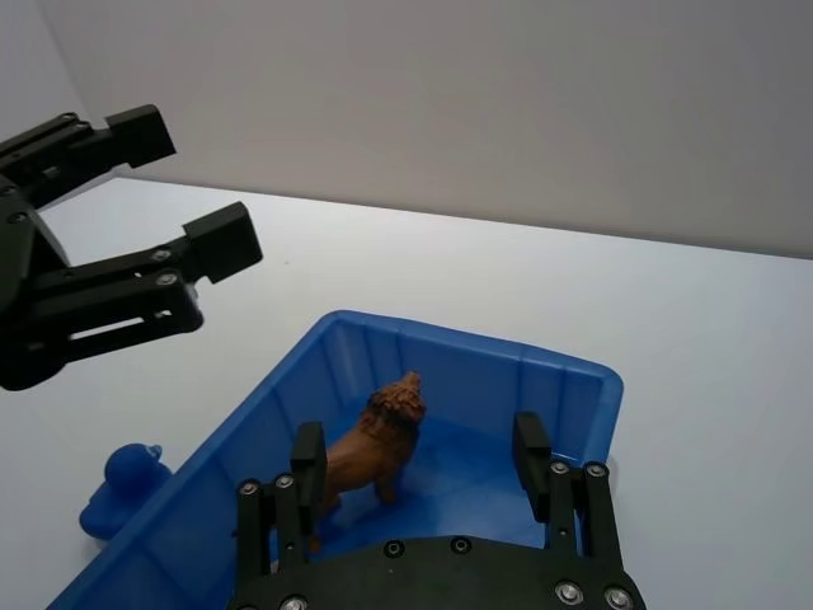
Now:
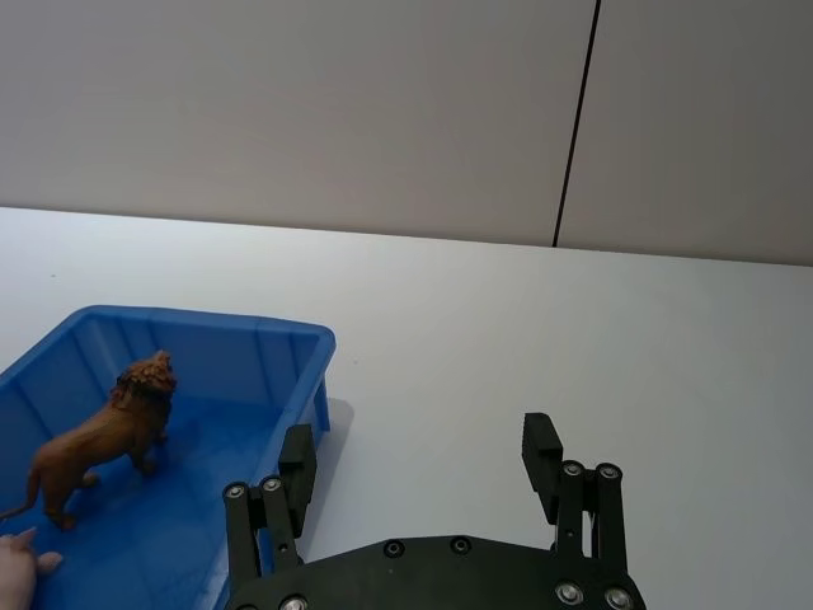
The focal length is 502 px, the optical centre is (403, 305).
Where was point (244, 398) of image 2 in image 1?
[487, 429]
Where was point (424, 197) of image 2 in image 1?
[692, 195]
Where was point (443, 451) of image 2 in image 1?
[756, 550]
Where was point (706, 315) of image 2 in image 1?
out of view
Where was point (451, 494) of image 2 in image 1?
out of view
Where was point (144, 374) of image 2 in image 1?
[398, 400]
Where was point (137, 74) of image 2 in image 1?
[377, 61]
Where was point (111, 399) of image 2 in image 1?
[360, 423]
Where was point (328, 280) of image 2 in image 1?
[568, 290]
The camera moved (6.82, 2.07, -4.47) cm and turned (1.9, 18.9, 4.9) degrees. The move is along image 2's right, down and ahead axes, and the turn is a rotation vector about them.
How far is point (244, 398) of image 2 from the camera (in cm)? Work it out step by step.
Match in image 1: (487, 429)
Lens distortion: small
With the camera's turn undone = (487, 429) rotated by (-1.9, -18.9, -4.9) degrees = (331, 446)
Parallax in x = 331 - 244 = 87 px
Pixels from centre = 331 - 403 = -72 px
Depth = (focal length * move right - pixels from centre * move ahead) / parallax = (502 * 6.82 - (-72) * (-4.47)) / 87 = (3423.64 - 321.84) / 87 = 3101.8 / 87 = 35.7 cm
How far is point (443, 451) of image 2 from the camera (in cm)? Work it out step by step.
Match in image 1: (756, 550)
Lens distortion: small
With the camera's turn undone = (756, 550) rotated by (-1.9, -18.9, -4.9) degrees = (569, 511)
Parallax in x = 569 - 443 = 126 px
Pixels from centre = 569 - 403 = 166 px
Depth = (focal length * move right - pixels from centre * move ahead) / parallax = (502 * 6.82 - 166 * (-4.47)) / 126 = (3423.64 - (-742.02)) / 126 = 4165.66 / 126 = 33.1 cm
